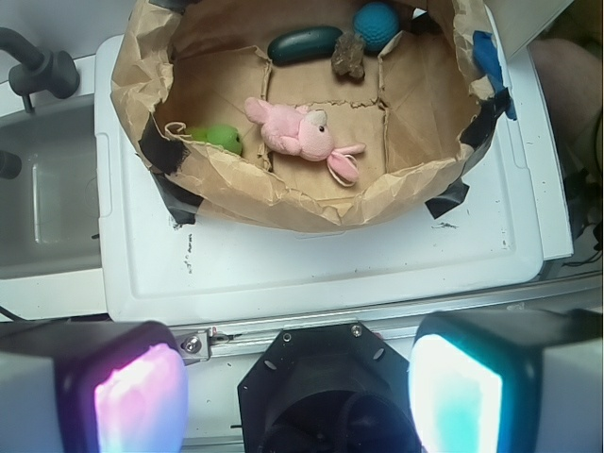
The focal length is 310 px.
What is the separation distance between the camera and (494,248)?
0.885 feet

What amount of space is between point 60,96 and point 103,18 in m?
0.097

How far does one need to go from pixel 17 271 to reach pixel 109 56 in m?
0.256

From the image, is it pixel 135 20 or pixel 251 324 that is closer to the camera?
pixel 135 20

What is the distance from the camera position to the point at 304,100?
29.0 cm

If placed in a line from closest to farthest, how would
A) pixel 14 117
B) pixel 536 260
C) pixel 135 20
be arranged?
pixel 135 20, pixel 536 260, pixel 14 117

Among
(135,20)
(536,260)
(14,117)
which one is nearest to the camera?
(135,20)

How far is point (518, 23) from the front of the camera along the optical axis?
25.7 centimetres

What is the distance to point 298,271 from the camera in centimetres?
27.7

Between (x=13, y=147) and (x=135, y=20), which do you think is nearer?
(x=135, y=20)

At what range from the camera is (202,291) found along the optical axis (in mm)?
281

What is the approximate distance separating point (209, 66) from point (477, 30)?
0.748 feet

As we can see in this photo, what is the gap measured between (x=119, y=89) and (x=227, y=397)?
10.28 inches

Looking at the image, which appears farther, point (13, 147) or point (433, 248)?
point (13, 147)

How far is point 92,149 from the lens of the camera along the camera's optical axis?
330 millimetres

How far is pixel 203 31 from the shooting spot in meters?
0.280

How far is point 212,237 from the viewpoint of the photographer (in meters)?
0.285

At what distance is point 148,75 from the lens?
19.7cm

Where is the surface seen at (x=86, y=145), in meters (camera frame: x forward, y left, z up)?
(0.330, 0.221, 0.094)

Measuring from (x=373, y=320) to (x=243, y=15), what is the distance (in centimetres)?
30.3

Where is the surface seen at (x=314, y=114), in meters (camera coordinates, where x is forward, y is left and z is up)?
(0.253, -0.023, 0.095)

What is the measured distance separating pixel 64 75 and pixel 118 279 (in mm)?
222

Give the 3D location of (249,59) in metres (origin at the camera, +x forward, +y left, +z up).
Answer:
(0.293, 0.036, 0.164)
